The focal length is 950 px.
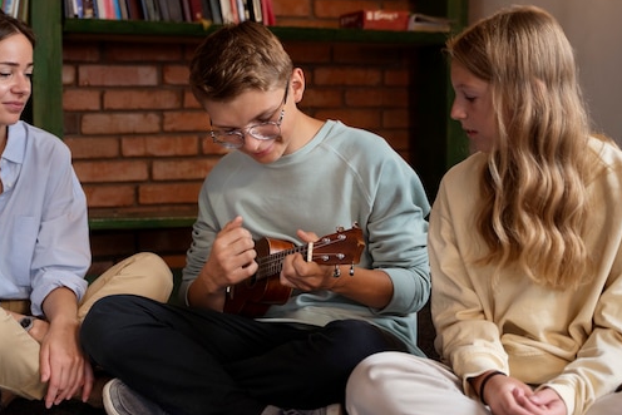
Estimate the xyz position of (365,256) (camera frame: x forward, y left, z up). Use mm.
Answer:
(1893, -108, -97)

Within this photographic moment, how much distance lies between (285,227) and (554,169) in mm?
588

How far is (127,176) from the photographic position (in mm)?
3244

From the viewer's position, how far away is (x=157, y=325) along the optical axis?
5.87ft

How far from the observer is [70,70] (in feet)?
10.3

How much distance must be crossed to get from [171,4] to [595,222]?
1.82 m

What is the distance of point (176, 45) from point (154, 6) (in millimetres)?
289

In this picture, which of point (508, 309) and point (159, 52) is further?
point (159, 52)

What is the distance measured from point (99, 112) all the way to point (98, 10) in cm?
41

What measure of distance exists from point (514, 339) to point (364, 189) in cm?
46

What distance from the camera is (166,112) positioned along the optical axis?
3.27 metres

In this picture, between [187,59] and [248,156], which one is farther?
[187,59]

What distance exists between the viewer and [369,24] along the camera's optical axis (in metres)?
3.20

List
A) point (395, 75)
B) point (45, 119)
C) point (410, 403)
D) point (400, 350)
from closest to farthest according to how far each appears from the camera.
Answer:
point (410, 403) < point (400, 350) < point (45, 119) < point (395, 75)

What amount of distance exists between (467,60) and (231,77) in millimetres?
440

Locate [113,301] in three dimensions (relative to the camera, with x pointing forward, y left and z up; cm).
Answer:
(181, 38, -18)

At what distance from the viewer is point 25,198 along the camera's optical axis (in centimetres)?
207

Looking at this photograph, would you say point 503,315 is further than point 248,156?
No

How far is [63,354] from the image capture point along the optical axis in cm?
181

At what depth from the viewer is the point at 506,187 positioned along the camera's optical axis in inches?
62.0

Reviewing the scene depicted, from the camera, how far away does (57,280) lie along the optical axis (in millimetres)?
2002

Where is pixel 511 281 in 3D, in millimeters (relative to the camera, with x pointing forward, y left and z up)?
(1585, -332, -123)

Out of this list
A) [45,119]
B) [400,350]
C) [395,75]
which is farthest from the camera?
[395,75]
